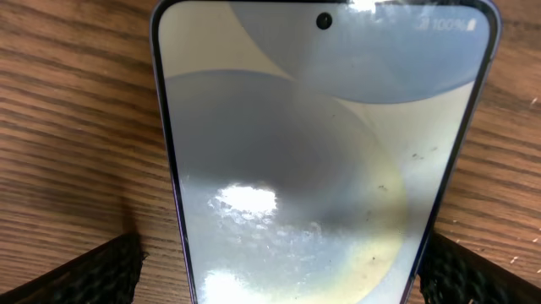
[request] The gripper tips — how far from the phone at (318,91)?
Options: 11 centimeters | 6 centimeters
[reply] 6 centimeters
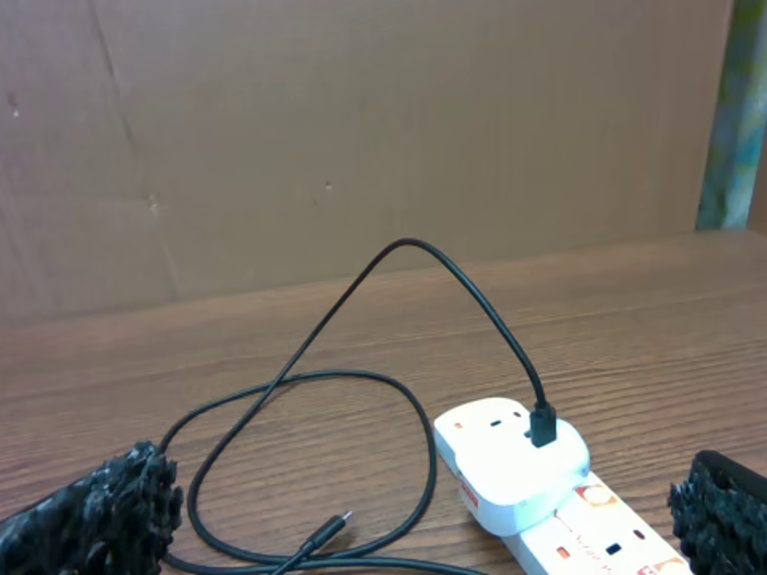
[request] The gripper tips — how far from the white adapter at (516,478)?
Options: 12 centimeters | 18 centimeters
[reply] 18 centimeters
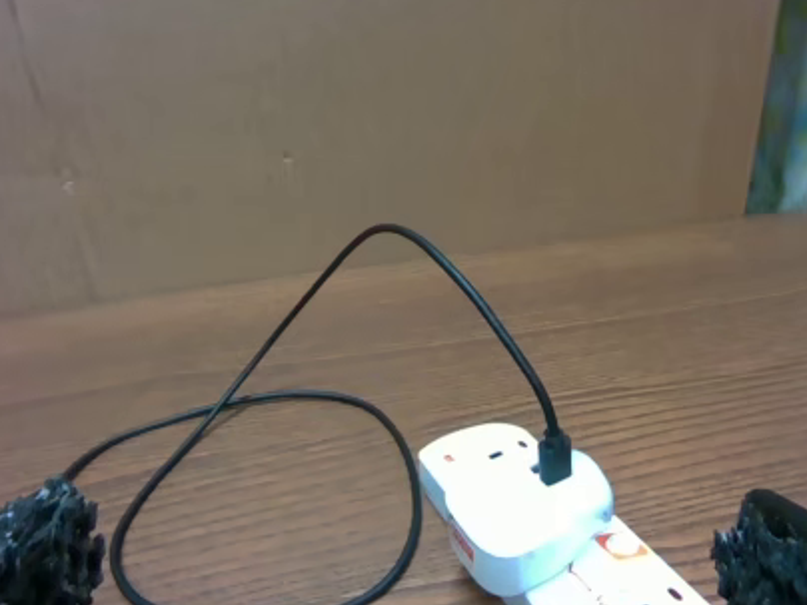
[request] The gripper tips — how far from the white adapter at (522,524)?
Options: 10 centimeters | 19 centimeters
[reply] 19 centimeters
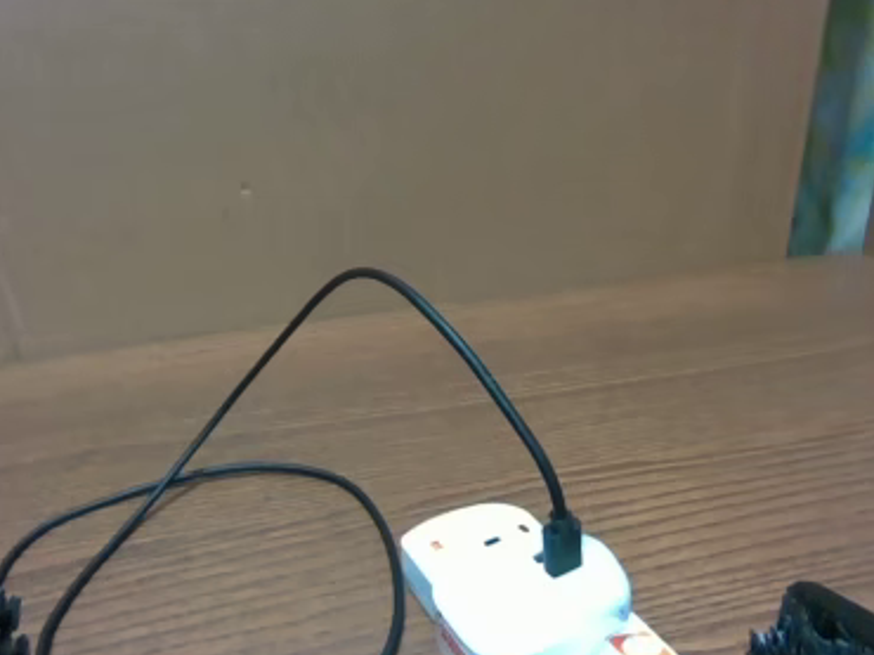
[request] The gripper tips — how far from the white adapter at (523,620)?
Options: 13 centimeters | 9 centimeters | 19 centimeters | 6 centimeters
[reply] 19 centimeters
